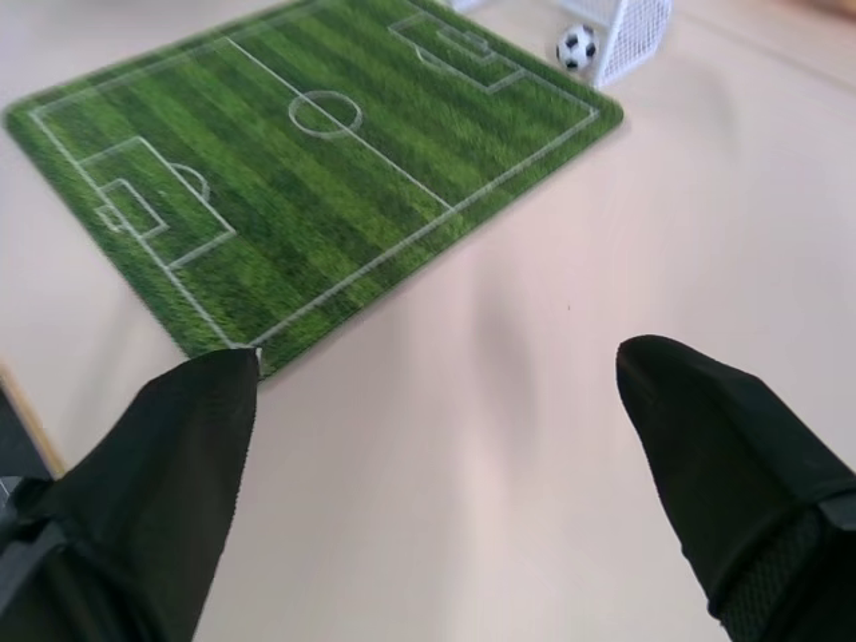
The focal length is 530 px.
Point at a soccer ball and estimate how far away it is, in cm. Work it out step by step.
Location: (578, 47)
Opposite edges: (567, 68), (588, 26)
Span in the image = sqrt((588 - 567)^2 + (68 - 26)^2) = 47 px
Actual span: about 2.5 cm
Distance from the camera = focal length * actual span / span in the image = 530 * 2.5 / 47 = 28.2 cm
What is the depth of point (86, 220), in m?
0.218
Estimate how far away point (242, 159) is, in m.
0.241
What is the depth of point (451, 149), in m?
0.249
